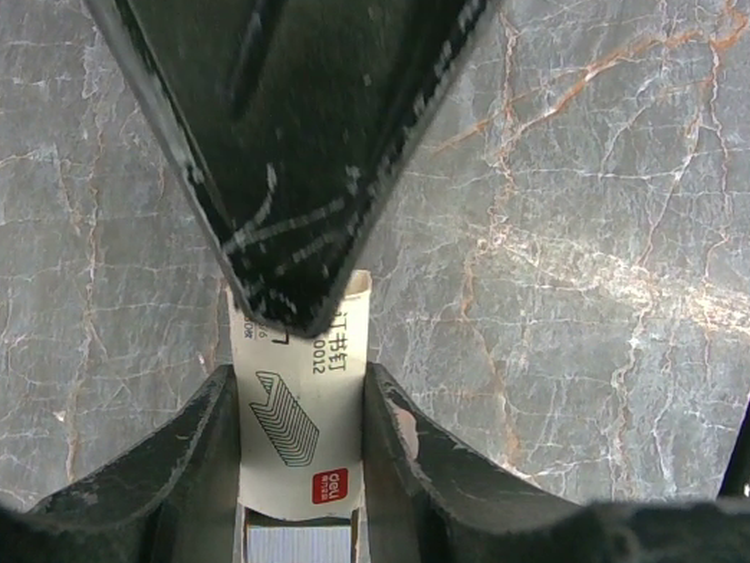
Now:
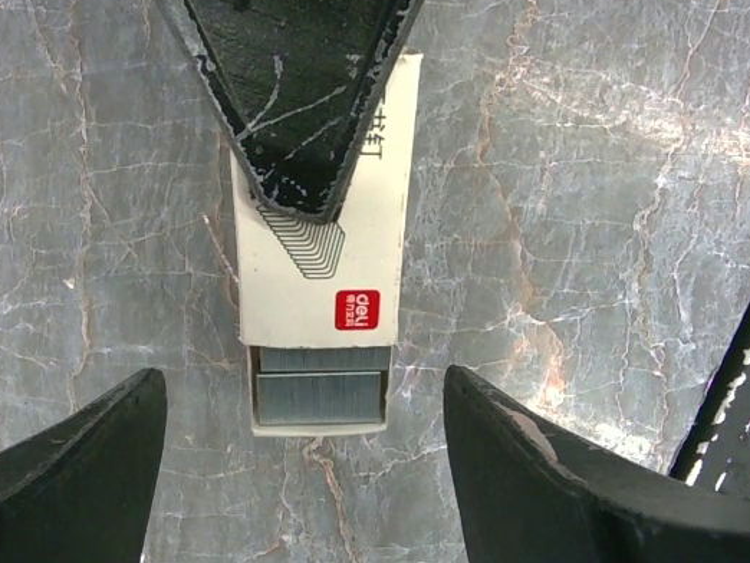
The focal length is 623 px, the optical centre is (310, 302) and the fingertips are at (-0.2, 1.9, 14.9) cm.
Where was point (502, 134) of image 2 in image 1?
[484, 292]
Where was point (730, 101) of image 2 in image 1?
[691, 272]
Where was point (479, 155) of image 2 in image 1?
[463, 311]
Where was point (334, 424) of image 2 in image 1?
out of view
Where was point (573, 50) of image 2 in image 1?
[548, 222]
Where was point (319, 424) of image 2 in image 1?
out of view
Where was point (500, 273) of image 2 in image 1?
[486, 424]
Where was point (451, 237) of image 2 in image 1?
[438, 387]
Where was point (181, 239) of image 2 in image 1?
[175, 377]
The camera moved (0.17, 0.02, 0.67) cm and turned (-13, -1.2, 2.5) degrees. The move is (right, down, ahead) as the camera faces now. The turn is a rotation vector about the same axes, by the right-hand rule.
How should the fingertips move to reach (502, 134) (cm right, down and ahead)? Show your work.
Same point in image 1: (484, 292)
Lens distortion: small
With the camera's turn undone = (484, 292) rotated by (13, 1.2, -2.5) degrees = (500, 139)
Parallax in y = 139 - 134 = 5 px, too small to triangulate
Depth by eye: about 19.0 cm
Right of the camera = (x - centre x) * depth / focal length = (502 - 310) * 19.0 / 623 = 5.9 cm
Down from the camera = (y - centre y) * depth / focal length = (134 - 302) * 19.0 / 623 = -5.1 cm
From the fingertips = (right, down, depth) - fingertips = (5.9, -5.1, 19.0) - (-0.2, 1.9, 14.9) = (6.1, -7.0, 4.1) cm
If I closed now, would that point be between the fingertips? no
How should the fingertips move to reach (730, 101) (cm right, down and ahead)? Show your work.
Same point in image 1: (691, 272)
Lens distortion: small
With the camera's turn undone = (691, 272) rotated by (13, 1.2, -2.5) degrees = (721, 107)
Parallax in x = 721 - 730 = -9 px, too small to triangulate
Depth by eye: about 17.8 cm
Right of the camera: about 12.2 cm
Down from the camera: about -5.8 cm
From the fingertips = (right, down, depth) - fingertips = (12.2, -5.8, 17.8) - (-0.2, 1.9, 14.9) = (12.4, -7.7, 2.9) cm
If I closed now, would that point be between the fingertips? no
